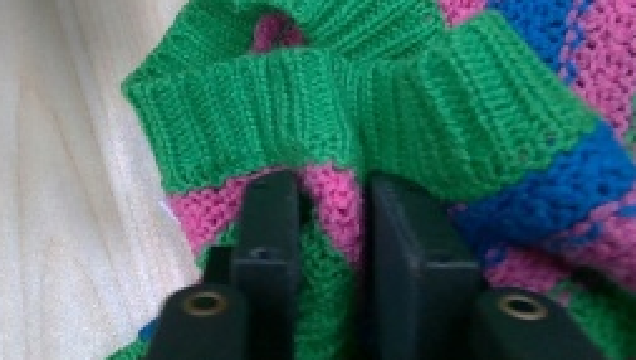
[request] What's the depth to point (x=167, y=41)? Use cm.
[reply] around 10.0 centimetres
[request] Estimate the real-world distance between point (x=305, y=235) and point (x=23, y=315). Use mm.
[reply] around 79 millimetres
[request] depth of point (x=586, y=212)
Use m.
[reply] around 0.068 metres
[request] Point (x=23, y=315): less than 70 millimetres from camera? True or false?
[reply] false
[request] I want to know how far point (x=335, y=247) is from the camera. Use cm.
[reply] around 8.3 centimetres
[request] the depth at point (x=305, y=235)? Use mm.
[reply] around 84 millimetres
